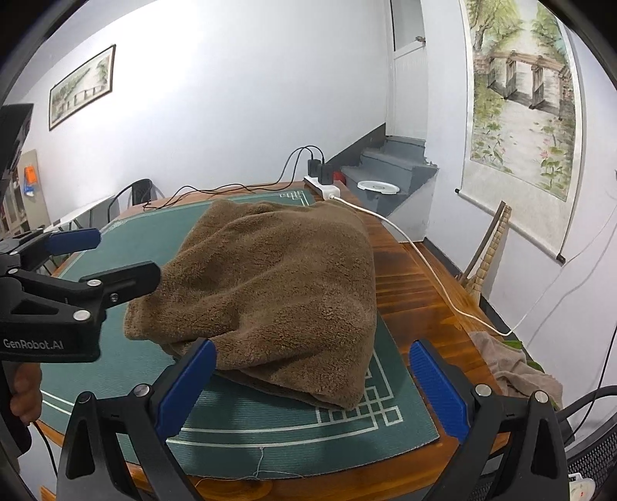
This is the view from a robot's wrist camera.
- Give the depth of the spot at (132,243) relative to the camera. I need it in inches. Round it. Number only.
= 18
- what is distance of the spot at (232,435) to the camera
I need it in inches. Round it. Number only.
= 6
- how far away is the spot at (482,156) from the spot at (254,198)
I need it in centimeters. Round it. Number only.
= 123
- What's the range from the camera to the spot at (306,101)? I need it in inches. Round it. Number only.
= 60
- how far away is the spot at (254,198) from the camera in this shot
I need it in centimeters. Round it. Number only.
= 67
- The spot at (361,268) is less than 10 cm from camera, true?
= no
